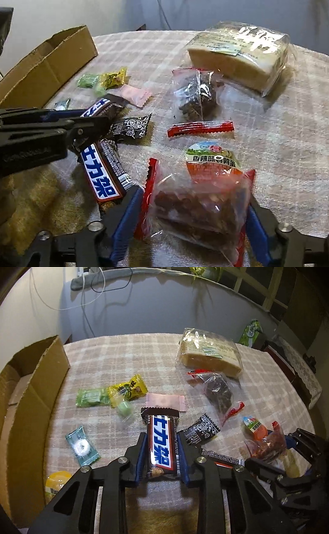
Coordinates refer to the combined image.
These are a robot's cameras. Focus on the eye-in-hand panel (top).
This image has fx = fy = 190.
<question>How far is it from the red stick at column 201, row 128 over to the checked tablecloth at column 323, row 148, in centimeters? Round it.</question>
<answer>approx 11 cm</answer>
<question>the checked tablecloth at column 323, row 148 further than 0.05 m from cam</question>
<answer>Yes.</answer>
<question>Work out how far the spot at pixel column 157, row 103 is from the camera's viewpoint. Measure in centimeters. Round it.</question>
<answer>The camera is 19 cm from the spot at pixel column 157, row 103.</answer>
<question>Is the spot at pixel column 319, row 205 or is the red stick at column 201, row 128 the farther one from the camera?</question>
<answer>I'd go with the red stick at column 201, row 128.</answer>
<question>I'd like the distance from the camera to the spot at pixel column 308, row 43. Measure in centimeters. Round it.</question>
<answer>Roughly 48 cm.</answer>
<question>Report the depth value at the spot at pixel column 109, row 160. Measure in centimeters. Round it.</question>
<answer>Maybe 14 cm.</answer>
